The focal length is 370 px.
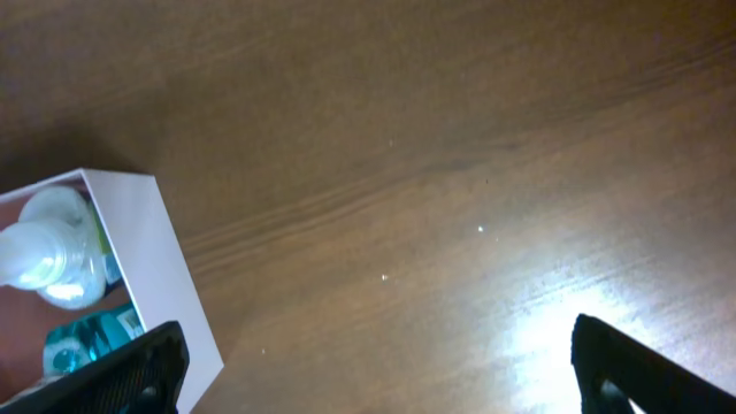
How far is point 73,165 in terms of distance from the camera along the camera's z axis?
33.9cm

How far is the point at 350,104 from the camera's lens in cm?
34.6

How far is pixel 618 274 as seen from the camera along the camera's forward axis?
0.360 meters

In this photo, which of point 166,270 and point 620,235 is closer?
point 166,270

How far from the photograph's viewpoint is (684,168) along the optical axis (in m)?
0.360

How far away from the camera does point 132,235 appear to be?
0.922 feet

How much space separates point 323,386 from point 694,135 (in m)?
0.432

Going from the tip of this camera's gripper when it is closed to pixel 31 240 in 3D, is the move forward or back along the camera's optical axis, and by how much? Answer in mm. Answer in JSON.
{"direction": "forward", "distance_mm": 121}

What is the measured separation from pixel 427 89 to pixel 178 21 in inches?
9.31

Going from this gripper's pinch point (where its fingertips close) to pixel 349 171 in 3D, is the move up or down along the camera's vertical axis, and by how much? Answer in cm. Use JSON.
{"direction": "up", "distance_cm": 6.6}

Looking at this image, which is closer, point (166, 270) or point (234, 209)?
point (166, 270)

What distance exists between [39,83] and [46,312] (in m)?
0.210

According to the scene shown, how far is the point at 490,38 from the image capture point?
1.144 ft

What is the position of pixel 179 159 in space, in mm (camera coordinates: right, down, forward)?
(-170, -43, 342)

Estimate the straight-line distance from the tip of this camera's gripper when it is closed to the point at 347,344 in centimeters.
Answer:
27.7

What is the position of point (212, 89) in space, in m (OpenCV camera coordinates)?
(-0.140, -0.107, 0.341)

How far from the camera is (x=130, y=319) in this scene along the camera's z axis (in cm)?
26.2

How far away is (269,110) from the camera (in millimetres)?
344

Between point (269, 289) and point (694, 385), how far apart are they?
325 millimetres

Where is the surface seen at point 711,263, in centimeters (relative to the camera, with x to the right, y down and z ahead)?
(34.1, 5.7, 36.3)

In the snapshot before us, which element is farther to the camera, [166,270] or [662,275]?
[662,275]

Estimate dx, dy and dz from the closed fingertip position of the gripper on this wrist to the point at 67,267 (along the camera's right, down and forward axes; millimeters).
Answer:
(-182, 3, 132)

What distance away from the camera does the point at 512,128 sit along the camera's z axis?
1.156 ft

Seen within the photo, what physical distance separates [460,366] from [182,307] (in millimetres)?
260

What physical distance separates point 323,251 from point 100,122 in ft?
0.775
